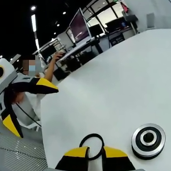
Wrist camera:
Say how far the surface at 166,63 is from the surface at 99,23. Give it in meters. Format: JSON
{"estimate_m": 3.888}
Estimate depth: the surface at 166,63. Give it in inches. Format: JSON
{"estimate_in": 7.3}
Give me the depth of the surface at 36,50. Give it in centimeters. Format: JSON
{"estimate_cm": 416.7}
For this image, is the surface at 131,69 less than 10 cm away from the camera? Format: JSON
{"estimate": false}
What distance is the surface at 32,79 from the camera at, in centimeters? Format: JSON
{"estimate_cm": 18.4}
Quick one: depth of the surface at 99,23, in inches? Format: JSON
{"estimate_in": 127.1}
